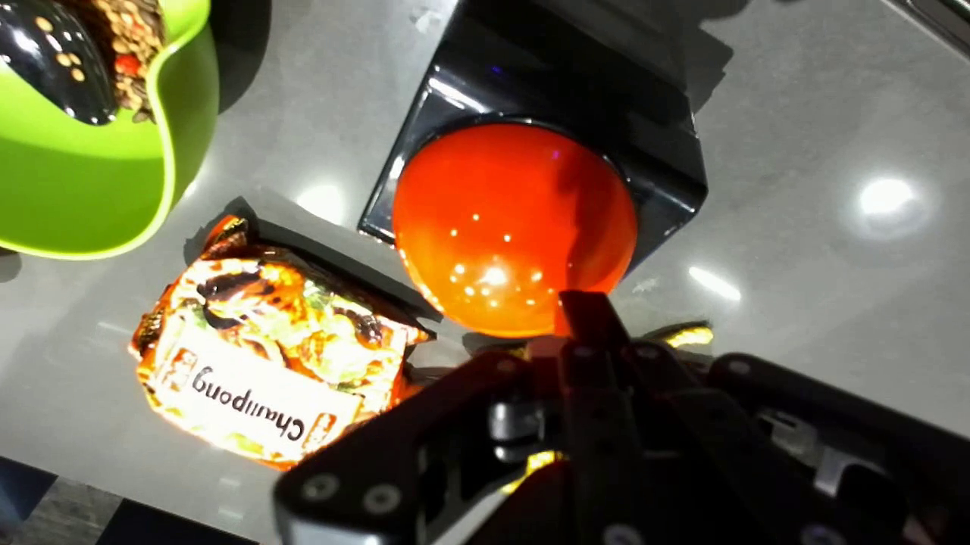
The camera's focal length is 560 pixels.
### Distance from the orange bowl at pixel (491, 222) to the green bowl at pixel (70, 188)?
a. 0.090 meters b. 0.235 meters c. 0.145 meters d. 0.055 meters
b

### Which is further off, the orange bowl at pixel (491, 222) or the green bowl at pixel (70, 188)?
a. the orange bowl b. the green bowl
b

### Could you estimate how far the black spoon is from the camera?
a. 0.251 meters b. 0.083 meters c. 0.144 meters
a

